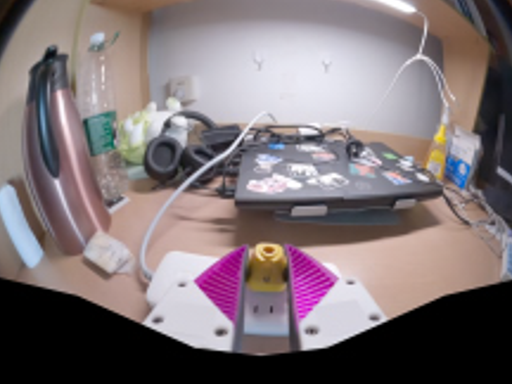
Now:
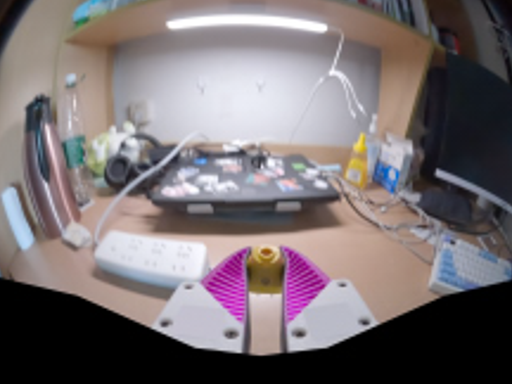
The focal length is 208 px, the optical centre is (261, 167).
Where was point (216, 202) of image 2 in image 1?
[332, 200]
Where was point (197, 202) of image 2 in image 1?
[307, 201]
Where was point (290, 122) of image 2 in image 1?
[357, 106]
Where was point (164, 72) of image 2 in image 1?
[213, 44]
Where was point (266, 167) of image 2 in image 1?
[362, 155]
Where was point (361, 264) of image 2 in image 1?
[464, 263]
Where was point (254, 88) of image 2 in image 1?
[320, 67]
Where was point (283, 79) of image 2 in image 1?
[350, 59]
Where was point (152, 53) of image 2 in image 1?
[198, 23]
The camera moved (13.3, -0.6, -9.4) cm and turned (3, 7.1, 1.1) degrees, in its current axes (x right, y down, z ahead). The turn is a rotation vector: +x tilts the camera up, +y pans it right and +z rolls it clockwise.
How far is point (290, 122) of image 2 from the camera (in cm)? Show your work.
Match in image 1: (357, 106)
Lens distortion: too large to triangulate
Estimated depth ≈ 78.2 cm
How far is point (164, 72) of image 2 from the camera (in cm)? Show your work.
Match in image 1: (213, 44)
Lens distortion: too large to triangulate
Estimated depth ≈ 67.0 cm
